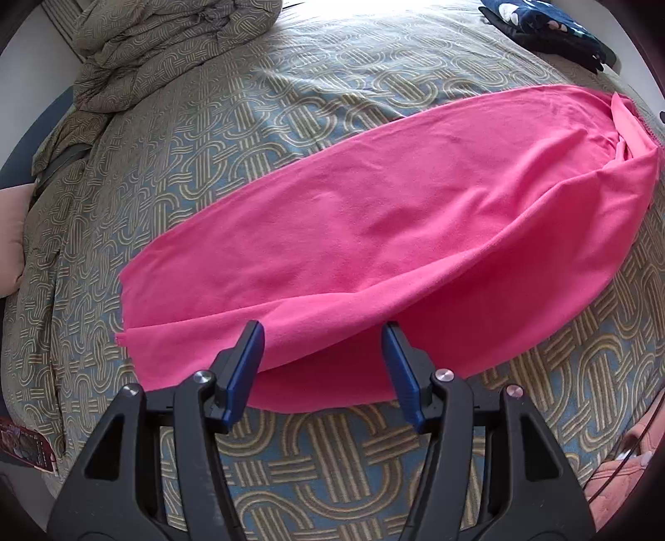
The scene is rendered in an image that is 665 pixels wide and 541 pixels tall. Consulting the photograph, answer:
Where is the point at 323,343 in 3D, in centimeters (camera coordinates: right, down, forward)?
(0.1, 4.0, 12.2)

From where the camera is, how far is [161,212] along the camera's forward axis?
0.807 feet

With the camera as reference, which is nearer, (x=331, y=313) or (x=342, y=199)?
(x=331, y=313)

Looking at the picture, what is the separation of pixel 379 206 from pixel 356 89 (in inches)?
6.98

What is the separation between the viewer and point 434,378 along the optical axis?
0.074 metres

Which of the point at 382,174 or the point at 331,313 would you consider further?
the point at 382,174

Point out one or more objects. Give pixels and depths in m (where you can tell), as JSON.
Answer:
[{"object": "pink sleeve", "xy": [624, 470]}, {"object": "patterned bedspread", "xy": [258, 125], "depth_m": 0.261}]

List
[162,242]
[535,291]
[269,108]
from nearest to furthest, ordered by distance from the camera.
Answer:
1. [535,291]
2. [162,242]
3. [269,108]

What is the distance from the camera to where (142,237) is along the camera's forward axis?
242 millimetres

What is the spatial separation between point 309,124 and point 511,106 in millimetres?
230

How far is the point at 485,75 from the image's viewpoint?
21.2 centimetres

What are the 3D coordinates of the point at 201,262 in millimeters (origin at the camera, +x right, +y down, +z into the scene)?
(-101, -1, 199)

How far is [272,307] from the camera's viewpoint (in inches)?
6.10

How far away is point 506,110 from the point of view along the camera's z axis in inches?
7.12

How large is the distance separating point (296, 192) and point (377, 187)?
6.5cm

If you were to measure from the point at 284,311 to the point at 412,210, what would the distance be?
111 mm

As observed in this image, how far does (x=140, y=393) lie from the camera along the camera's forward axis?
0.199ft

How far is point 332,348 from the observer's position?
0.454ft
